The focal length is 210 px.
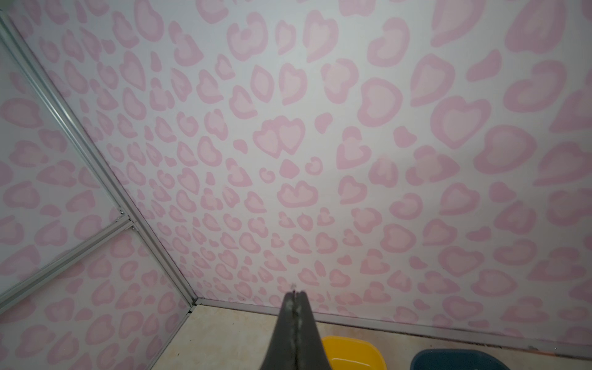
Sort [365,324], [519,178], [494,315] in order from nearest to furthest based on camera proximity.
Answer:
[519,178], [494,315], [365,324]

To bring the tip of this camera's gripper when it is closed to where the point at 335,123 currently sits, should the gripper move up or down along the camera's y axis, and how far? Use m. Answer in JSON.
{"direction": "up", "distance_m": 0.158}

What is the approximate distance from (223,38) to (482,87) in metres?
0.425

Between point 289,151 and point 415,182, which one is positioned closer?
point 415,182

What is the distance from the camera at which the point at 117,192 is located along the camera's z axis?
65.9 centimetres

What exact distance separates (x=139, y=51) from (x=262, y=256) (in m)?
0.550

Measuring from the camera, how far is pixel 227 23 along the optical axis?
14.53 inches

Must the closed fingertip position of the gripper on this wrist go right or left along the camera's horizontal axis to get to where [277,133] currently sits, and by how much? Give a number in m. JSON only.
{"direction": "left", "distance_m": 0.034}

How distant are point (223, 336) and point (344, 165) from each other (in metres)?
0.630

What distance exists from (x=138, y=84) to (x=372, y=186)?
0.572 meters

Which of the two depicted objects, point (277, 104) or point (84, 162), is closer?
point (277, 104)

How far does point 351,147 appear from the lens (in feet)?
1.279

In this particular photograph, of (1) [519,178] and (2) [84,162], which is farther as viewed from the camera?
(2) [84,162]

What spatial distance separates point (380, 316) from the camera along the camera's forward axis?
554 mm

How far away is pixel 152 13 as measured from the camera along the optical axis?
40.3 centimetres

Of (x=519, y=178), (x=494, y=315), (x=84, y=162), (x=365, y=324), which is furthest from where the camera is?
(x=84, y=162)

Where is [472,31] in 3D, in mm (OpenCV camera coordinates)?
(233, -190, 271)

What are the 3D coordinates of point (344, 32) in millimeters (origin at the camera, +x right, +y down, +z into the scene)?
(78, -221, 319)

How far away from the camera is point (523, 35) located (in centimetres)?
25.7

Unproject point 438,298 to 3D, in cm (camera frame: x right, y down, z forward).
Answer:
(32.7, 23.9, 46.8)

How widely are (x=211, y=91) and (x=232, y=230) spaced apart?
351 millimetres

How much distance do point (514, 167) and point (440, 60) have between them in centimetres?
19.3

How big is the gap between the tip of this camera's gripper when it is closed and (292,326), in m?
0.022

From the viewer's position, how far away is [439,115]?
0.322 m

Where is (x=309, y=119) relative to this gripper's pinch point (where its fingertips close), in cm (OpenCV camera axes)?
(3.0, -16.9, 30.0)

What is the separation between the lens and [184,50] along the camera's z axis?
0.416 metres

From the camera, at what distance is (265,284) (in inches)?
26.19
